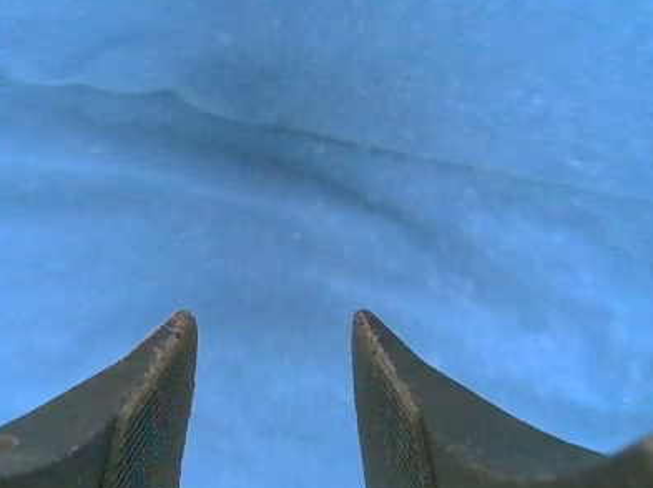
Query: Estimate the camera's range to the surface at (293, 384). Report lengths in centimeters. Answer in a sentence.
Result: The surface at (293, 384) sits 24.1 centimeters from the camera.
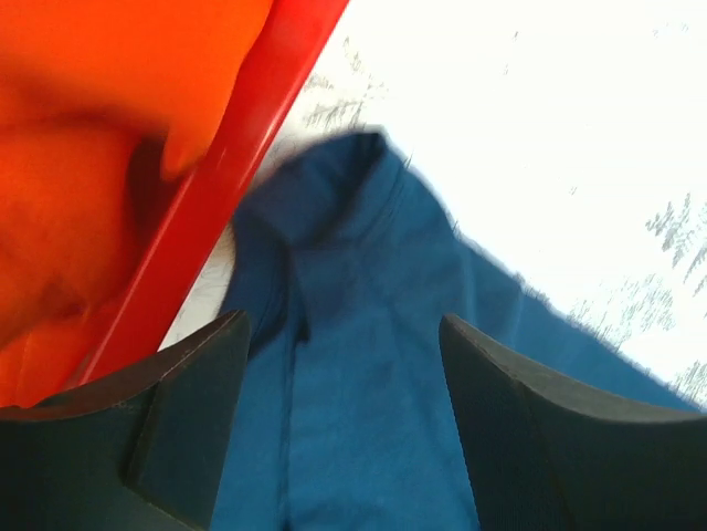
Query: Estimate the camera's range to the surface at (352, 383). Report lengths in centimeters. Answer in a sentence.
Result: The surface at (352, 383) sits 21.7 centimeters from the camera.
